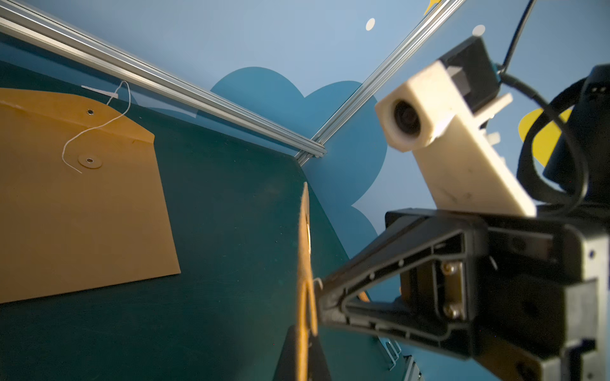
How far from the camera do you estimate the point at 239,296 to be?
343 mm

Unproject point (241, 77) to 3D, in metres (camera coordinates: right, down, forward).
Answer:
(-0.131, -0.270, 0.473)

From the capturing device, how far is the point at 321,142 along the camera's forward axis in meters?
0.762

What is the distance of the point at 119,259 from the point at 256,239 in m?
0.218

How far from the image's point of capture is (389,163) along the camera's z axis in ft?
2.115

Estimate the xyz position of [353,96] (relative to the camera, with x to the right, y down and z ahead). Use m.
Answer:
(0.166, -0.327, 0.675)

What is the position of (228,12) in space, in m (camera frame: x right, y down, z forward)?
(-0.125, -0.317, 0.371)

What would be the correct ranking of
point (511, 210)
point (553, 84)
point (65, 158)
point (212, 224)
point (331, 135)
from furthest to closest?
point (331, 135), point (553, 84), point (212, 224), point (65, 158), point (511, 210)

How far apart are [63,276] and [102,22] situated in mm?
340

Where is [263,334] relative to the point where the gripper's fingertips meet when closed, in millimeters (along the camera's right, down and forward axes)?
(-59, 139, 245)

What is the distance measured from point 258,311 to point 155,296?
153 millimetres

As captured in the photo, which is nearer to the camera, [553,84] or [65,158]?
[65,158]

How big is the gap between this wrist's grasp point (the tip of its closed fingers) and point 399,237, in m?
0.072

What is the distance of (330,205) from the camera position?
2.483 feet

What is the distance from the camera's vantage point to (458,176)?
11.2 centimetres

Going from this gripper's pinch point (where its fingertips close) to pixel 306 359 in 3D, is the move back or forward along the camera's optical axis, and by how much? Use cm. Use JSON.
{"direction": "back", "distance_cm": 2.3}

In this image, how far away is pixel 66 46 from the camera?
288mm

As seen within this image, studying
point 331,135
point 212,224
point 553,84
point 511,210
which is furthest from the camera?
point 331,135

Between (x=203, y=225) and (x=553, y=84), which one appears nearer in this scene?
(x=203, y=225)

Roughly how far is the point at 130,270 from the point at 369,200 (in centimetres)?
60.6

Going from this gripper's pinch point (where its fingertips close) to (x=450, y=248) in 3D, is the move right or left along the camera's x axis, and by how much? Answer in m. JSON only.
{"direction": "right", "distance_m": 0.077}

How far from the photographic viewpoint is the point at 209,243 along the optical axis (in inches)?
13.86

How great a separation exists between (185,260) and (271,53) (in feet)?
1.389

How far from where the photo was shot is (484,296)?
0.105 m

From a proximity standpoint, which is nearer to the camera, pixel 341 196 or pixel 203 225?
pixel 203 225

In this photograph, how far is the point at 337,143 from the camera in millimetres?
742

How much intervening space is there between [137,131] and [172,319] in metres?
0.286
